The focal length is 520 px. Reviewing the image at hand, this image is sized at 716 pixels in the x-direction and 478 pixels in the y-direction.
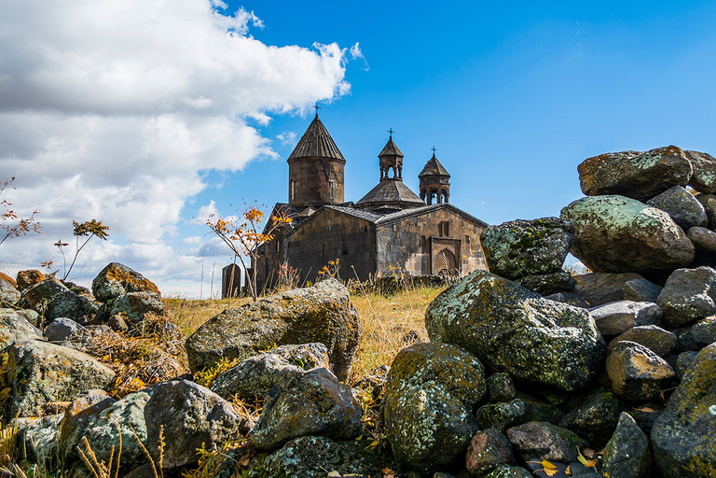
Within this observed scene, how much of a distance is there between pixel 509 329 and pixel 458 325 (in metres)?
0.32

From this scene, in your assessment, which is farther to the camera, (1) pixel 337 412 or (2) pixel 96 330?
(2) pixel 96 330

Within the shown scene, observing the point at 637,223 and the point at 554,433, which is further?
the point at 637,223

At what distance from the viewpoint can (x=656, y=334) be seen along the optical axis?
281 centimetres

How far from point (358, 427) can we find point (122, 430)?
1464mm

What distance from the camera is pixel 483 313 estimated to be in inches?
119

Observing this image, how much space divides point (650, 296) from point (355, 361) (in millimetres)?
2699

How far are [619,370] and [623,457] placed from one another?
47 centimetres

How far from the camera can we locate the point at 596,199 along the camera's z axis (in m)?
3.72

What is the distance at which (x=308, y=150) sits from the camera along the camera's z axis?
29.5 m

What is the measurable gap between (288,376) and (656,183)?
299cm

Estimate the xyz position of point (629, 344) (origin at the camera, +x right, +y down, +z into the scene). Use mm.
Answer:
(1403, 546, 2691)

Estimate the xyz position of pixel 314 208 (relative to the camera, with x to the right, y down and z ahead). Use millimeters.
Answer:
(-2364, -1652, 28422)

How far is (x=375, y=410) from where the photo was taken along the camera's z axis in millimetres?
3604

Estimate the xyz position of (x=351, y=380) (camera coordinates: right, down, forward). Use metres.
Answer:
(-0.06, 1.26, 4.64)

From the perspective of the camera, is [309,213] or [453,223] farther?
[309,213]

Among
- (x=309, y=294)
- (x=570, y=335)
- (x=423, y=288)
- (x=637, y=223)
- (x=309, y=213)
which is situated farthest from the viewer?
(x=309, y=213)

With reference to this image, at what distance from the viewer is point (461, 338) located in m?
3.12

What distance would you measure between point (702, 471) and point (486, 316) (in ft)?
3.97

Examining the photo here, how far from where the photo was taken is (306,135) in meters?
30.6

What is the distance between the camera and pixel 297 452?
9.21 ft

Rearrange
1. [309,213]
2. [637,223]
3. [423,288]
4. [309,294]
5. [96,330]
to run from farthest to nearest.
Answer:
[309,213], [423,288], [96,330], [309,294], [637,223]

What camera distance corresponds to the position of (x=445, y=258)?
2103cm
